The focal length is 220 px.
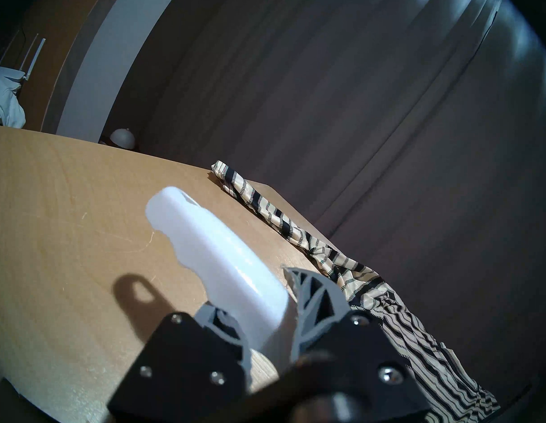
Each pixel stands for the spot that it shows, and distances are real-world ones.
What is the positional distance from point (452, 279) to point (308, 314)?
1.086 metres

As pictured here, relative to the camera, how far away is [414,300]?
893mm

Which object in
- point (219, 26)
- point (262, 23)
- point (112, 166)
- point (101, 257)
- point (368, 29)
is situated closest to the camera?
point (101, 257)

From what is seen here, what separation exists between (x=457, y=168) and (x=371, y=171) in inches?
14.29

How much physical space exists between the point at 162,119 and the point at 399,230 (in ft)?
6.104

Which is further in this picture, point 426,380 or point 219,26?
point 219,26

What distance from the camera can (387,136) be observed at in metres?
0.946

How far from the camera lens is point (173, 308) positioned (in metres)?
0.129

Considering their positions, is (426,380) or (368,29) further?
(368,29)

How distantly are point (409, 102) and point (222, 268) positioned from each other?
115.3 cm

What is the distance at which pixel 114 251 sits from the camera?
0.439 feet

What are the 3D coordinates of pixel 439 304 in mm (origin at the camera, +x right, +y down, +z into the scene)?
(731, 408, 842)

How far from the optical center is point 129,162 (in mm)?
231

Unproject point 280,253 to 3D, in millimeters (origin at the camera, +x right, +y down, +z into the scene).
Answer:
(10, 54, 282)

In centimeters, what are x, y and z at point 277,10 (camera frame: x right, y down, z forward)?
(2.6, -131.4, 123.7)

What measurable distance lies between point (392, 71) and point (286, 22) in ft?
2.453

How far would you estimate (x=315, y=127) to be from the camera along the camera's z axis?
109.7cm

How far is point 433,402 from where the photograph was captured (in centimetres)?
18.8

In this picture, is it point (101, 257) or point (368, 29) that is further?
point (368, 29)

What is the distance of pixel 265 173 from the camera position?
1225mm

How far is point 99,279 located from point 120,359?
0.158 ft

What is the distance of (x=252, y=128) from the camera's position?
1274 millimetres

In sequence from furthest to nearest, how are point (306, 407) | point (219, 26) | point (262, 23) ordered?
point (219, 26)
point (262, 23)
point (306, 407)
